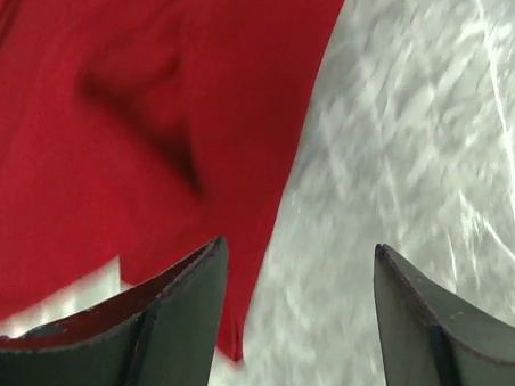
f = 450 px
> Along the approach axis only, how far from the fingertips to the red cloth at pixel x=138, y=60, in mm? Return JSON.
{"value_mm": 79}
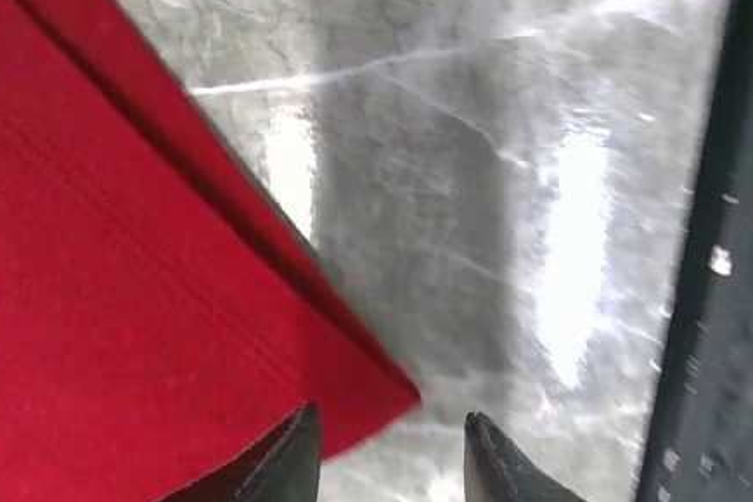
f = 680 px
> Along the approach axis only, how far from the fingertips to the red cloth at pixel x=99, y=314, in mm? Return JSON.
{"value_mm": 24}
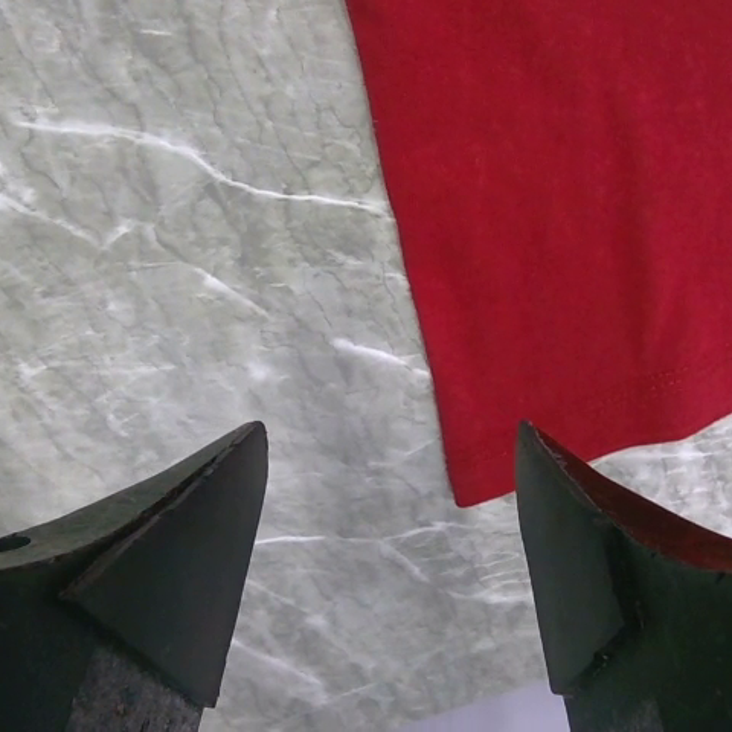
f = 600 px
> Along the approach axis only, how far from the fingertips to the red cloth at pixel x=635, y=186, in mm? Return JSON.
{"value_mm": 80}
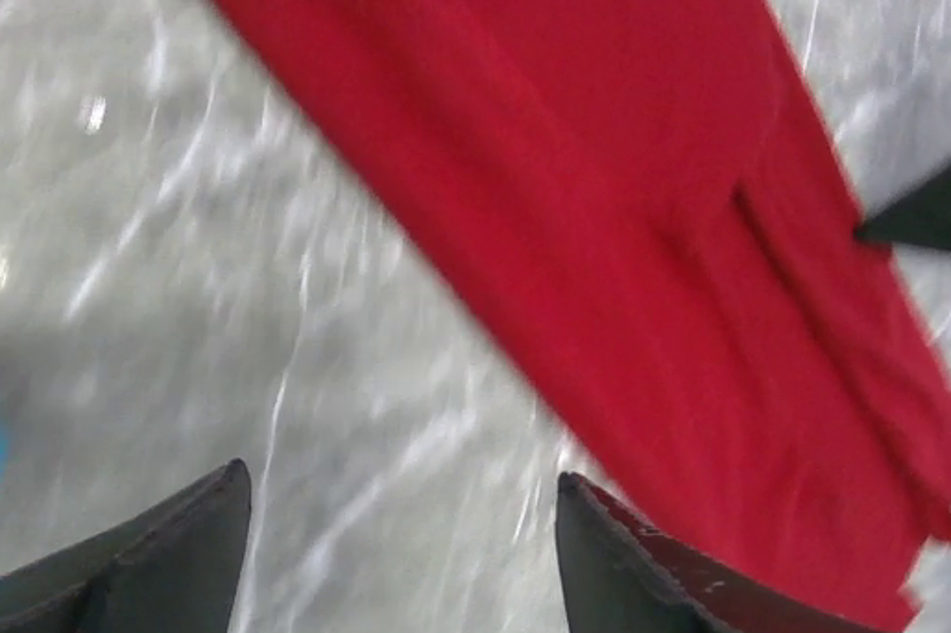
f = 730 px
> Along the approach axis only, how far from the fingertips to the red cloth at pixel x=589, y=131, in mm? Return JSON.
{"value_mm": 224}
